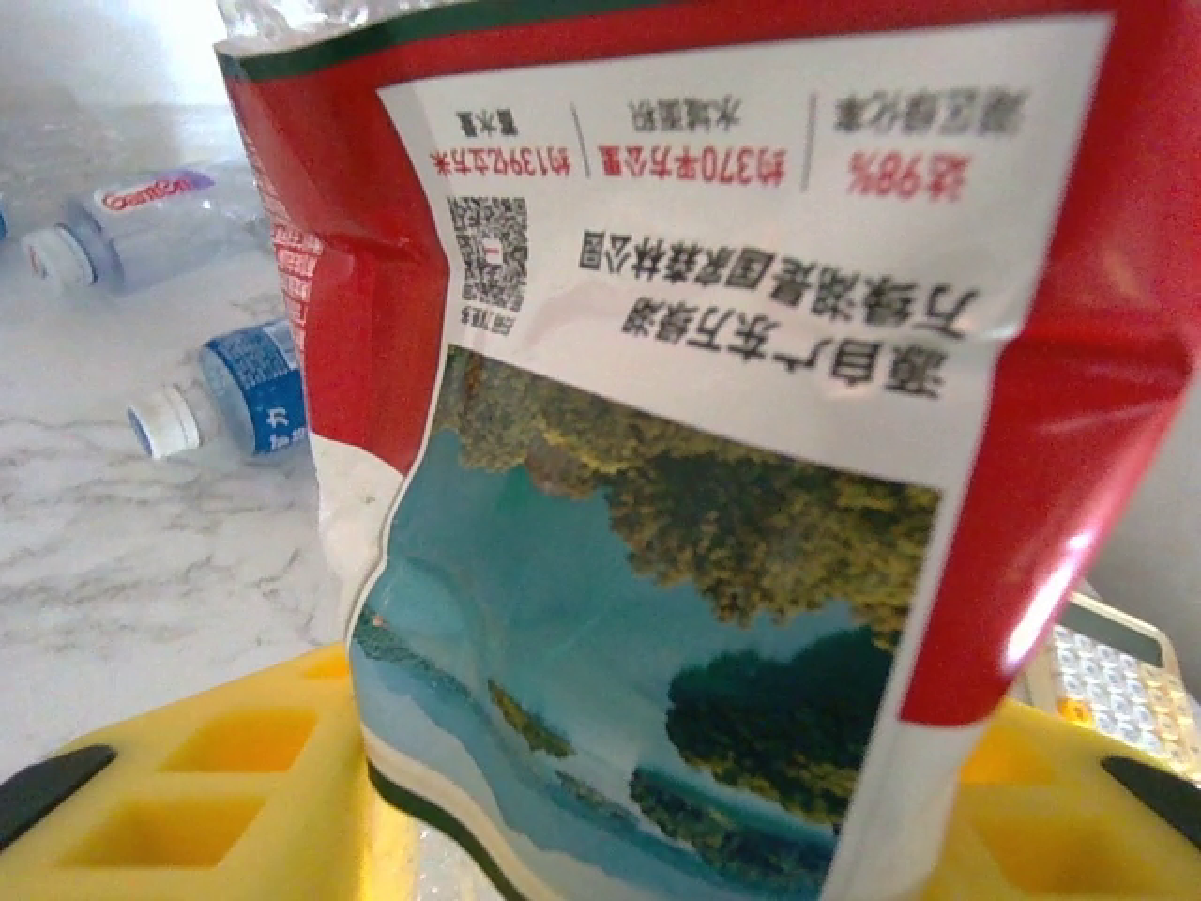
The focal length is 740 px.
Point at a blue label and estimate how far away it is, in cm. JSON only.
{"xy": [256, 355], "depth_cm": 35.4}
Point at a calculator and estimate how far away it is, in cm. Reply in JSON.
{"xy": [1108, 671], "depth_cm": 49.7}
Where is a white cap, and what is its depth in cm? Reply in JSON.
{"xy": [57, 254], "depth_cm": 38.0}
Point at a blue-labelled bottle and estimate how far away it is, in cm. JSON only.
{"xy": [248, 398], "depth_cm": 34.7}
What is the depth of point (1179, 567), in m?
0.585
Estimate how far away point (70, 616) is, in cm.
31.5
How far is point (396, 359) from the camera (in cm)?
7.2
